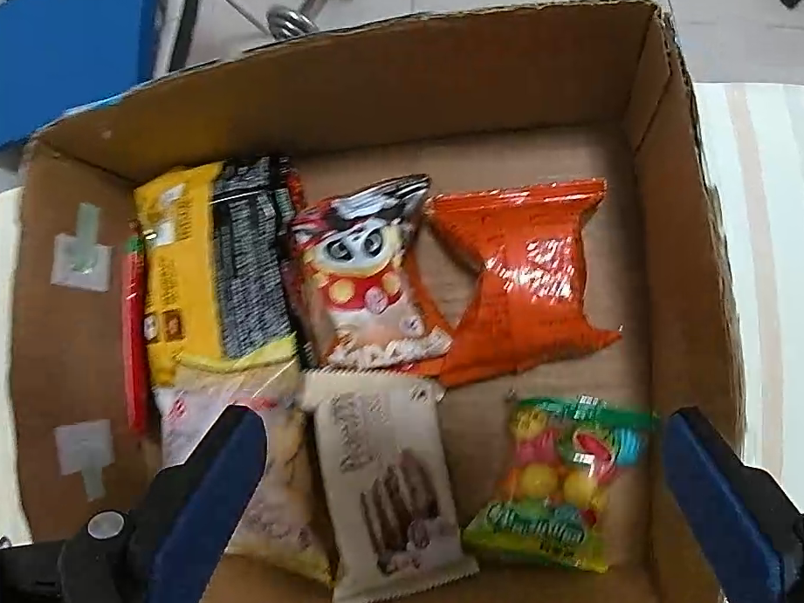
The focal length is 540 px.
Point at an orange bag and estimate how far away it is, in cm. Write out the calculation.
Pixel: (527, 283)
Endpoints: (493, 190), (514, 373)
Apparent size = √((514 − 493)² + (373 − 190)²) = 184 px
Actual size ≈ 8.5 cm
Depth = focal length × actual size ÷ apparent size = 540 × 8.5 ÷ 184 = 24.9 cm
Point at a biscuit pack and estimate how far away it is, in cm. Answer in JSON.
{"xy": [388, 475], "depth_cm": 23.5}
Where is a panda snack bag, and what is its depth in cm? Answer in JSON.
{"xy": [370, 274], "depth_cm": 24.4}
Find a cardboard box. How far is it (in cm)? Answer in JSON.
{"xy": [676, 230], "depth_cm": 20.1}
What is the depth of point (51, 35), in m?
0.64
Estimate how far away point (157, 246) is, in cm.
27.1
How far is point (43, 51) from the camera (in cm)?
63.9
